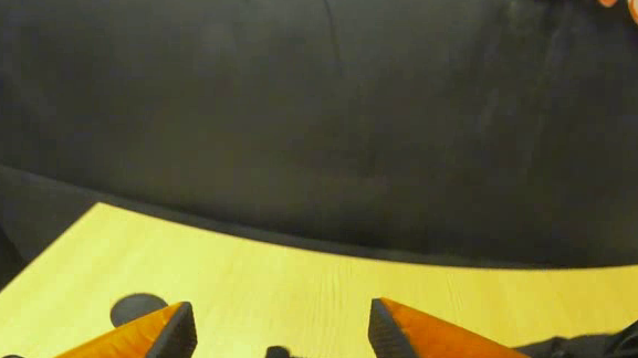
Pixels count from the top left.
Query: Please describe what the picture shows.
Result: The picture shows a light wooden tabletop with a dark round disc on its left side, a large black surface behind it, and a pair of orange and black gripper fingers at the lower edge.
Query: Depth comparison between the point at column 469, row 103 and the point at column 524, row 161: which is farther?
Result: The point at column 524, row 161.
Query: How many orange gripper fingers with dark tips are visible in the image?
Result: Two orange gripper fingers with dark tips are visible.
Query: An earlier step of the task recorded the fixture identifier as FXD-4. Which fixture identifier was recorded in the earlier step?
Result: The recorded fixture identifier was FXD-4.
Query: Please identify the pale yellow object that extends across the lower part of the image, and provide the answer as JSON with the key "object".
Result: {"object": "wooden table"}
